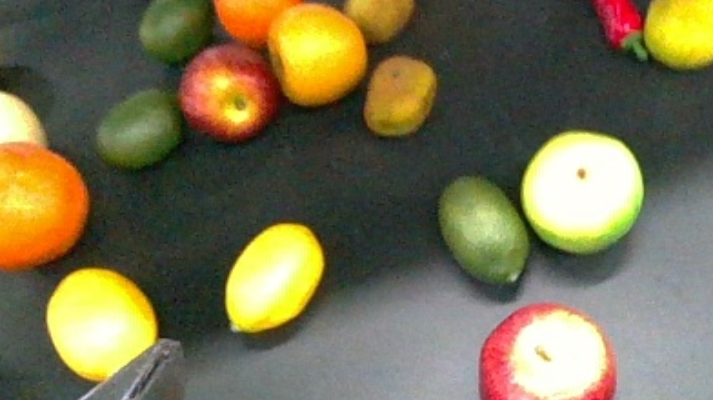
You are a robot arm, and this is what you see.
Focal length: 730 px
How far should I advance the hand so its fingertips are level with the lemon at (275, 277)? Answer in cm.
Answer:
Still 33.6 cm.
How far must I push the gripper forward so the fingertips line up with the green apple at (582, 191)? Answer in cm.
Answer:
The green apple at (582, 191): 36.0 cm.
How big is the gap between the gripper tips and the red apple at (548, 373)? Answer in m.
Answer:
Estimated at 0.326 m.
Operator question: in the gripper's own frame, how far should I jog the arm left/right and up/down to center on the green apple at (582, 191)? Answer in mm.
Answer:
To center the green apple at (582, 191) on the tool axis, the gripper moves 95 mm to the right and 170 mm down.
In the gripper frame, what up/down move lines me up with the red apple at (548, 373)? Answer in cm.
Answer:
The up/down move of the end effector in its own frame that lines it up with the red apple at (548, 373) is 21.9 cm down.
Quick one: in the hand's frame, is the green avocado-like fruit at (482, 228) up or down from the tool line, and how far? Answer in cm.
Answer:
The gripper's vertical error to the green avocado-like fruit at (482, 228), expressed in its own frame, is 19.4 cm down.
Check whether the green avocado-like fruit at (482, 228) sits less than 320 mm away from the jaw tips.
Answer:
No.
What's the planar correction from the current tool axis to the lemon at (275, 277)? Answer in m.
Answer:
To center the lemon at (275, 277) on the tool axis, the gripper moves 0.117 m to the left and 0.225 m down.
